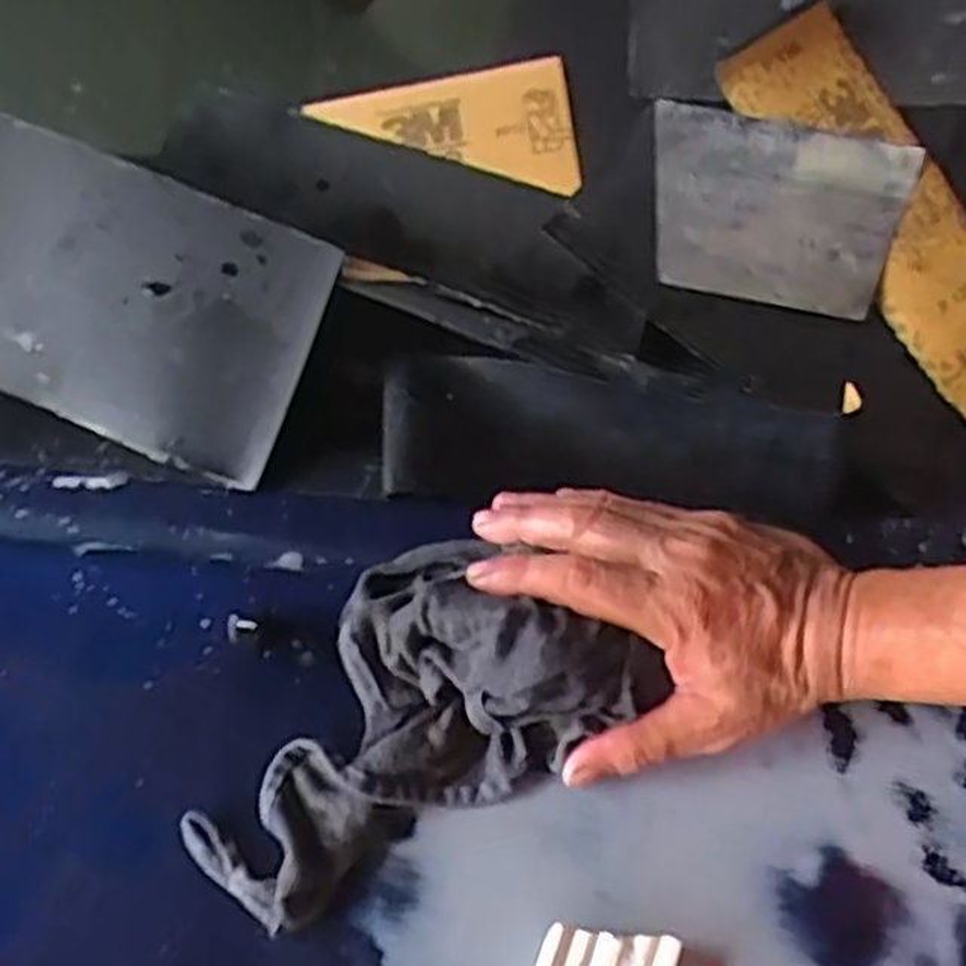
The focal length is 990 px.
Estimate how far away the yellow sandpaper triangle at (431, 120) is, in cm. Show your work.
Edges: (300, 113), (562, 61)
True size ≈ 14.8 cm
Apparent size = √((562 − 300)² + (113 − 61)²) = 267 px
Depth = focal length × true size ÷ apparent size = 990 × 14.8 ÷ 267 = 54.9 cm
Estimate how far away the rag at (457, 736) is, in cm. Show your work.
Edges: (205, 876), (619, 627)
True size ≈ 20.5 cm
Apparent size = √((619 − 205)² + (876 − 627)²) = 483 px
Depth = focal length × true size ÷ apparent size = 990 × 20.5 ÷ 483 = 42.0 cm
